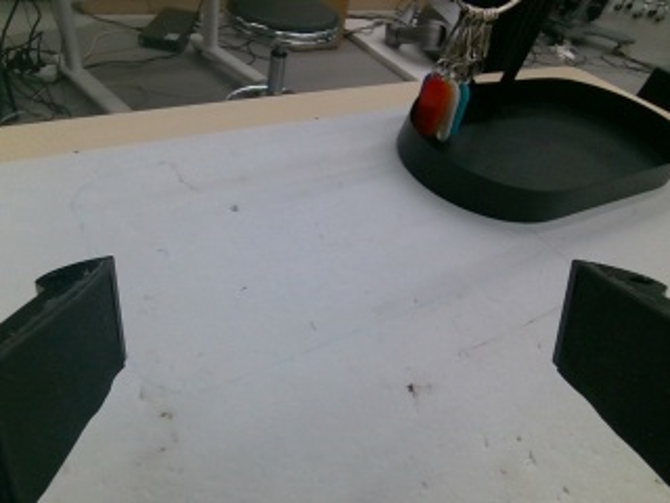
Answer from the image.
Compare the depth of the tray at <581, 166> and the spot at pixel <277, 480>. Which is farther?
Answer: The tray at <581, 166> lies farther out.
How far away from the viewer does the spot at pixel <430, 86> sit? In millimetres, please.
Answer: Close to 364 millimetres.
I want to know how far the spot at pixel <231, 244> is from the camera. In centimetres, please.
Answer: I'd estimate 27.0 centimetres.
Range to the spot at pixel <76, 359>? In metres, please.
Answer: Maybe 0.069 metres.
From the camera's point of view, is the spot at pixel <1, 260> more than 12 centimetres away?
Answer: yes
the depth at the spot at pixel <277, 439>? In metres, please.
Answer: Somewhere near 0.192 metres.
